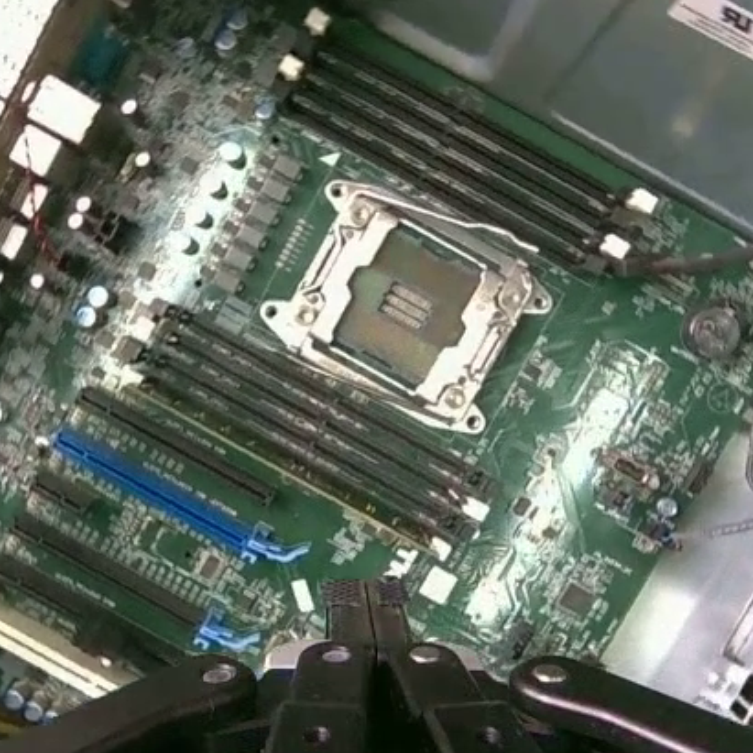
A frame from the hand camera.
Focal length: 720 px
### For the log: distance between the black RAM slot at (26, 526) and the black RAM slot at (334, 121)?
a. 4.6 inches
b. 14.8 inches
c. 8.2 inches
c.

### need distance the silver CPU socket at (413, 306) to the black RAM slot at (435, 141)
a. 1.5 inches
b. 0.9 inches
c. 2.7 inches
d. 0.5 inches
c.

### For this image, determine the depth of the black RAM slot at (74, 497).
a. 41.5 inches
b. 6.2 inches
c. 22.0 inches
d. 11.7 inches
d.

